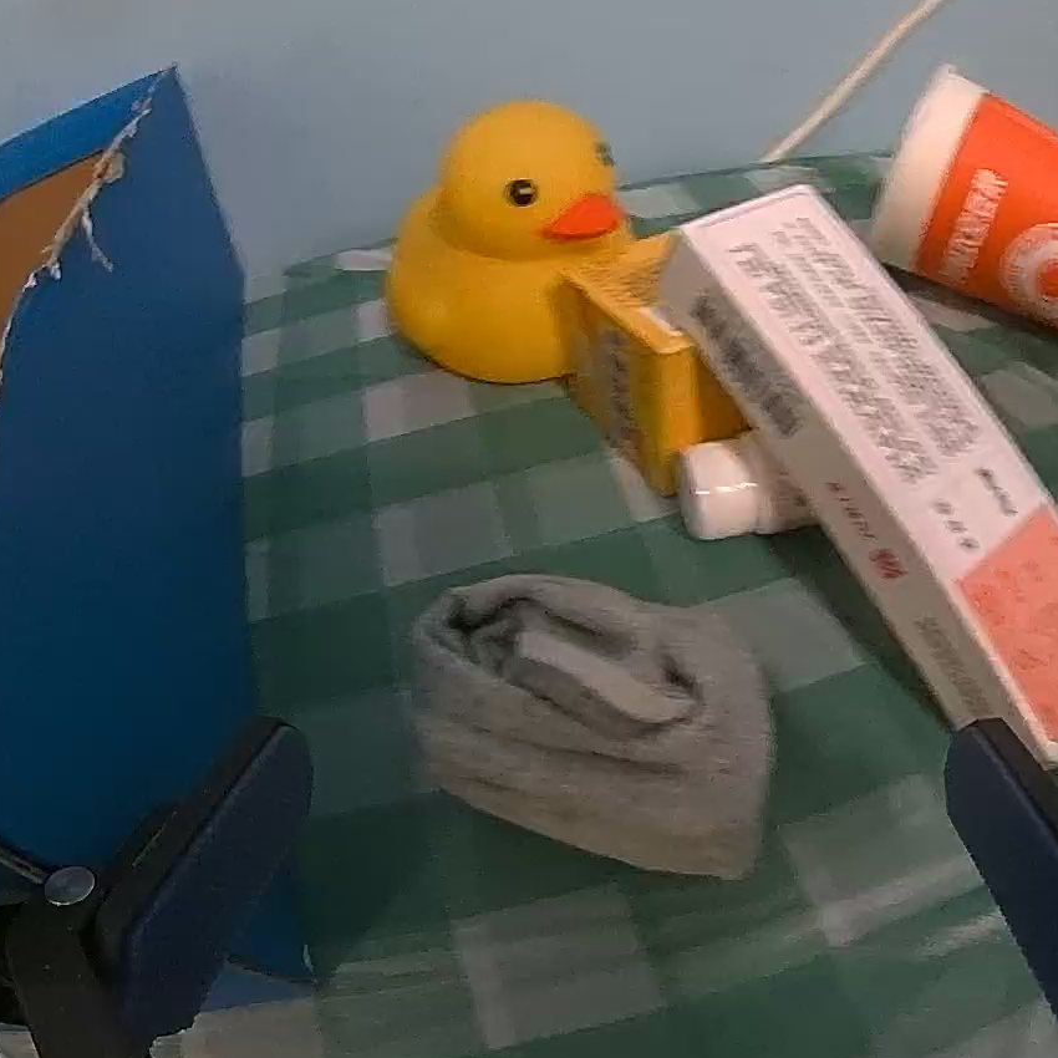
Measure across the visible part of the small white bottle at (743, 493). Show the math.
Actual size ≈ 2.3 cm
Edges: (732, 439), (751, 532)
Size in pixels = sqrt((751 - 732)^2 + (532 - 439)^2) = 95 px
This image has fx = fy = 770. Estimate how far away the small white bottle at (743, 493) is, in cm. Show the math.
Depth = focal length * actual size / size in pixels = 770 * 2.3 / 95 = 18.6 cm
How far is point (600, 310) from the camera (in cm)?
19.2
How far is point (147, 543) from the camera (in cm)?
13.5
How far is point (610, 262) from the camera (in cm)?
20.6
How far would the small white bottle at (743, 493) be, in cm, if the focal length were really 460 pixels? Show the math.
Depth = focal length * actual size / size in pixels = 460 * 2.3 / 95 = 11.1 cm
